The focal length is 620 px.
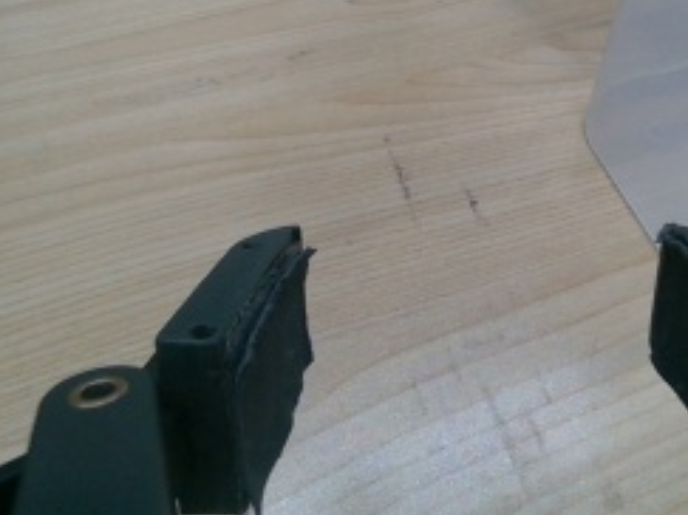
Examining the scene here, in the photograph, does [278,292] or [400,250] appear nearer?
[278,292]

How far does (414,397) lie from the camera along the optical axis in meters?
0.178

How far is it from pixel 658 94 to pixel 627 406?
9.3 cm

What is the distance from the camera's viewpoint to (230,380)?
0.235 feet

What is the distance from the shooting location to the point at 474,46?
0.249 meters

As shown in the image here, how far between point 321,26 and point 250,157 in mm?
74

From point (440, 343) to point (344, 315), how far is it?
3.1cm

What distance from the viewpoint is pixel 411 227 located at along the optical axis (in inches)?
8.15

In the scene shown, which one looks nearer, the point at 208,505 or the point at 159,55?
the point at 208,505

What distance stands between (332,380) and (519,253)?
7.3 cm

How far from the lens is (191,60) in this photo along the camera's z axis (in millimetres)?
255

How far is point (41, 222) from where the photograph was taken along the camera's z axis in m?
0.219

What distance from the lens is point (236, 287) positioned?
0.269 ft

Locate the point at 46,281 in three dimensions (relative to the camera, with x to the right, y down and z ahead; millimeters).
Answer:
(-94, 7, 208)

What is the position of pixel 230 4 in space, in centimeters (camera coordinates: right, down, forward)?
(-4.9, -11.1, 27.2)

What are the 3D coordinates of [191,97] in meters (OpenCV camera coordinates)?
(-0.059, -0.063, 0.244)

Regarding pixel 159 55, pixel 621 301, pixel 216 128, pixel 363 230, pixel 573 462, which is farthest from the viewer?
pixel 159 55

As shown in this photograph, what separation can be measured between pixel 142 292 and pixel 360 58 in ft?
0.411

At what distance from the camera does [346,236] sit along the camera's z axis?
0.208m

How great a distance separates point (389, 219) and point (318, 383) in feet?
0.200

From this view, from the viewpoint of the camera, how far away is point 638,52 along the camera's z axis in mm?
176

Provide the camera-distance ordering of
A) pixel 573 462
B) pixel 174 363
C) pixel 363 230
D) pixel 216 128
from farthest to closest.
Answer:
pixel 216 128
pixel 363 230
pixel 573 462
pixel 174 363

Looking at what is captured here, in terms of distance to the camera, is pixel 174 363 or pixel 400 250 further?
pixel 400 250
